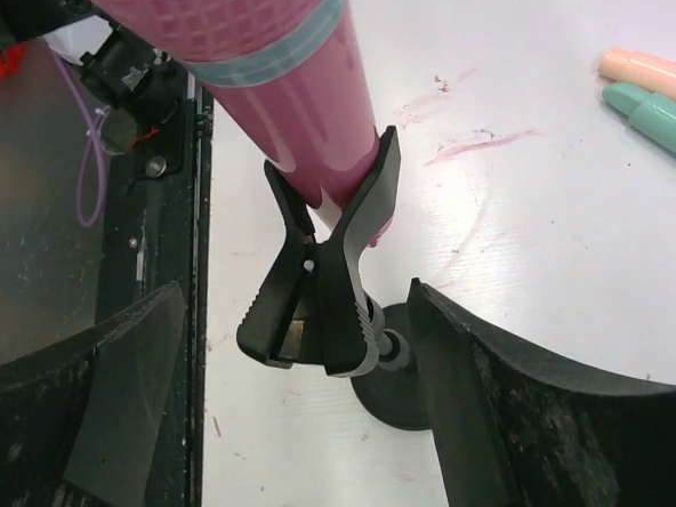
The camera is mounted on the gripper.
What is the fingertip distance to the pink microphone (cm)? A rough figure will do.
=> 9 cm.
